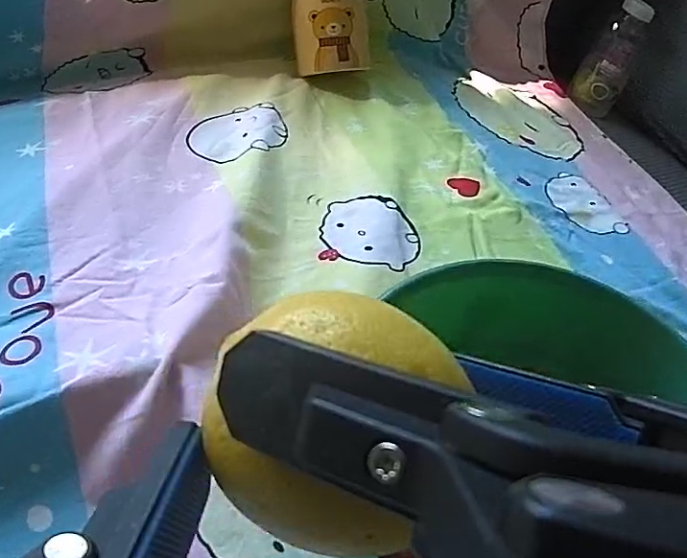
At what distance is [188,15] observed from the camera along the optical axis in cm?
49.3

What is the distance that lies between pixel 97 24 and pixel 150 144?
163 mm

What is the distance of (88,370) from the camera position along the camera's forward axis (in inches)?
9.86

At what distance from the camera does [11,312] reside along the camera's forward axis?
0.28 metres

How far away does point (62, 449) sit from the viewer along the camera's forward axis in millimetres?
238

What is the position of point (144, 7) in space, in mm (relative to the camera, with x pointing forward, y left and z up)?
(468, 179, 244)

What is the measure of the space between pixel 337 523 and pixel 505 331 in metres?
0.23

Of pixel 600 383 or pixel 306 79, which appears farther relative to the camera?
pixel 306 79

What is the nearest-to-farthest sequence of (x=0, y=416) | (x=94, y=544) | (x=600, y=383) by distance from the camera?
(x=94, y=544) < (x=0, y=416) < (x=600, y=383)

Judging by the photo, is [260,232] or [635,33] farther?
[635,33]

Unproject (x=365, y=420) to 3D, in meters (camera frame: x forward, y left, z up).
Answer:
(0.072, -0.003, -0.018)

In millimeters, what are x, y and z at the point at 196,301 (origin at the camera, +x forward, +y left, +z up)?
(290, 74, -11)

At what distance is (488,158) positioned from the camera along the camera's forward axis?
19.87 inches

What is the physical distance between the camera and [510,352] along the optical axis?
12.50 inches

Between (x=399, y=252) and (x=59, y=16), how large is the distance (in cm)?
36.4

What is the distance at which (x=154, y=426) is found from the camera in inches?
9.68

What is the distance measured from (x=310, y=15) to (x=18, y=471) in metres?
0.43

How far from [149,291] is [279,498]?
232mm

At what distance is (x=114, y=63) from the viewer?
0.49 metres

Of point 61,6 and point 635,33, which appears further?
point 635,33

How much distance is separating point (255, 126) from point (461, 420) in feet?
1.31

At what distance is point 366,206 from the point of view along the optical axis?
1.318 ft

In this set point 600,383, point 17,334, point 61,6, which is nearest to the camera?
point 17,334
